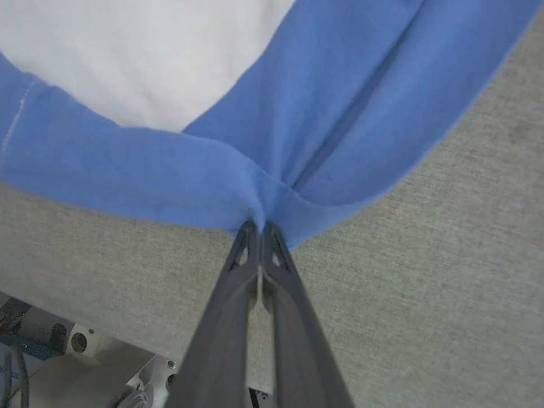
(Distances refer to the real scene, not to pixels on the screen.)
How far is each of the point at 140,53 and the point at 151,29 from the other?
11 millimetres

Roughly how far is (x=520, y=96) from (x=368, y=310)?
3.86 inches

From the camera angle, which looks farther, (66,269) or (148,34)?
(66,269)

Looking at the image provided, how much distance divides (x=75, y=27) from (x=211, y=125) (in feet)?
0.244

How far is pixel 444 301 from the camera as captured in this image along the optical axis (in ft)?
0.369

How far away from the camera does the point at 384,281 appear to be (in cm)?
11.4

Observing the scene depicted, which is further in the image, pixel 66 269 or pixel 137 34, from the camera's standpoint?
pixel 66 269

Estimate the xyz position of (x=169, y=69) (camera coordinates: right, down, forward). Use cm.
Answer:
(-4.3, -5.6, 11.2)

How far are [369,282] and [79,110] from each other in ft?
0.472

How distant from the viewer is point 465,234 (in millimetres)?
110

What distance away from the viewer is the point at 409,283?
11.3cm

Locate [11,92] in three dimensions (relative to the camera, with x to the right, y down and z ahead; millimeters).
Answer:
(-120, -52, 115)

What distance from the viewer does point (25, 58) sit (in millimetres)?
115

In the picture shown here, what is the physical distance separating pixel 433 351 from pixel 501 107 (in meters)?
0.096

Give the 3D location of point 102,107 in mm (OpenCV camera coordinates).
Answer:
(-75, -43, 117)

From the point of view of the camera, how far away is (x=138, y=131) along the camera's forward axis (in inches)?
4.46

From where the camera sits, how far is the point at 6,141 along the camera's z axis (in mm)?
117

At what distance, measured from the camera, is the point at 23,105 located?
0.380ft

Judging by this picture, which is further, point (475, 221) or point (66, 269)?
point (66, 269)

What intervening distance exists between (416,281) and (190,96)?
117 millimetres

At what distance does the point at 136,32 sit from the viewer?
109 mm
